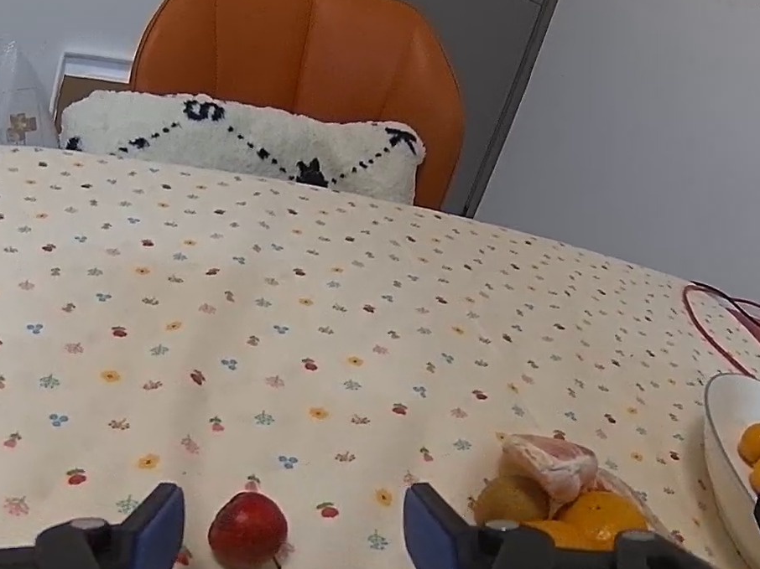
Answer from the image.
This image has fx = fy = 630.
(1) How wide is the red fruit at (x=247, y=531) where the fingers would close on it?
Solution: 2.2 cm.
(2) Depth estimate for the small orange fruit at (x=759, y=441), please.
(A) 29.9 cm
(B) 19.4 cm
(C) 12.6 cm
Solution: A
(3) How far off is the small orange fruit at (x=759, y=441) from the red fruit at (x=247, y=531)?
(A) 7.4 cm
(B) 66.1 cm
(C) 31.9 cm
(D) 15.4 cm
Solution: C
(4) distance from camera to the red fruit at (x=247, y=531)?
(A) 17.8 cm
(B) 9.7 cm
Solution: A
